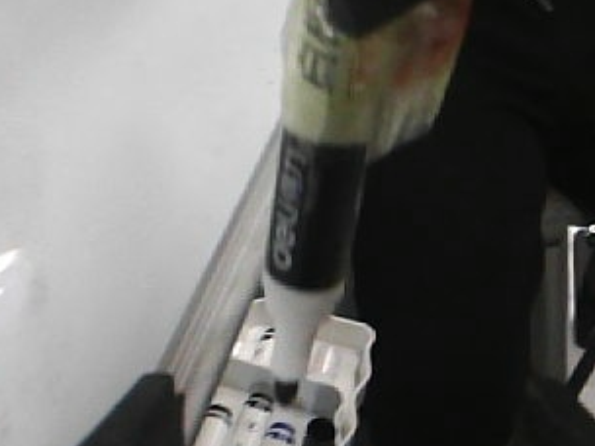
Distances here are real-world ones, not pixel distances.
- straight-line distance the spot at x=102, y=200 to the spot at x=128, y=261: 2 cm
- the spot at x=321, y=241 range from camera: 16 cm
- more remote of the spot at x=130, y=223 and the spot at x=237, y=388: the spot at x=237, y=388
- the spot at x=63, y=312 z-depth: 27 cm
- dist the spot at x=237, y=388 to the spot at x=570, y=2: 63 cm
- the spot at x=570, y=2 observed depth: 95 cm
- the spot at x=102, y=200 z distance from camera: 30 cm
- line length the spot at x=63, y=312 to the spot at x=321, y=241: 13 cm
